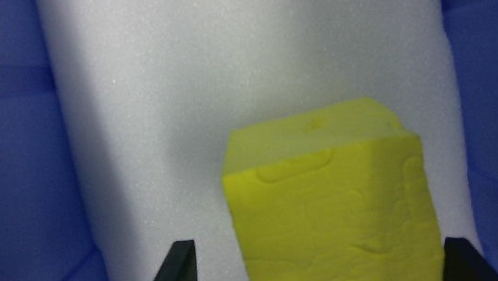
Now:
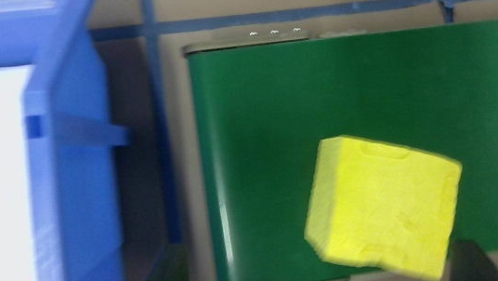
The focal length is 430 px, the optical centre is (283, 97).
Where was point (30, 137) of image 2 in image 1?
out of view
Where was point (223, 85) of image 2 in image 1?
out of view
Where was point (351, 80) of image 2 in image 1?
out of view
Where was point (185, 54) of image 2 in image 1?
out of view
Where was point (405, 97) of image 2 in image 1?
out of view
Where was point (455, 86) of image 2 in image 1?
out of view
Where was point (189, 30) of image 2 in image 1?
out of view
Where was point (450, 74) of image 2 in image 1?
out of view
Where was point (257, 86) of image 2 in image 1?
out of view
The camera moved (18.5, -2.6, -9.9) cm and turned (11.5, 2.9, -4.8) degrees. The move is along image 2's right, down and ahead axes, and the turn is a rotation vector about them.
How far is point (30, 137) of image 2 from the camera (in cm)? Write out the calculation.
Same point in image 1: out of view, so can't triangulate
Depth by eye ≈ 18.8 cm
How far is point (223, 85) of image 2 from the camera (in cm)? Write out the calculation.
Same point in image 1: out of view, so can't triangulate
Depth by eye ≈ 26.3 cm
